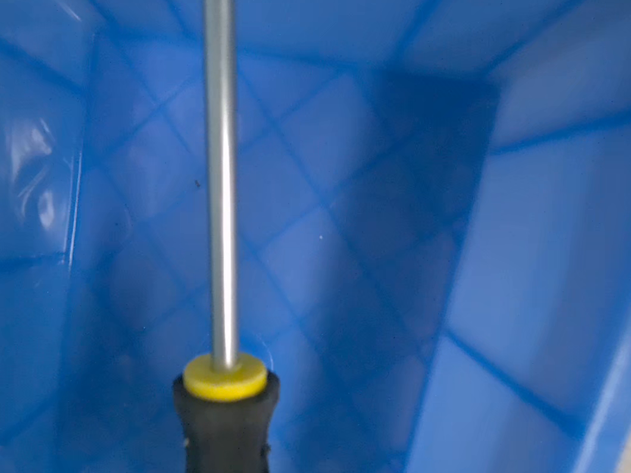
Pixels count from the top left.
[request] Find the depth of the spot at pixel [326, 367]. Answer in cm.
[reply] 12.9 cm, roughly.
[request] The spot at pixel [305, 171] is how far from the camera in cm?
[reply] Maybe 12.4 cm.
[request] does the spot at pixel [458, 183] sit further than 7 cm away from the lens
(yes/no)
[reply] Yes
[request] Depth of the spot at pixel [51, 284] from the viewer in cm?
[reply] Depth: 11.0 cm.
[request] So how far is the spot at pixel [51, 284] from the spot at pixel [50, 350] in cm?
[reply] I'd say 2.1 cm.
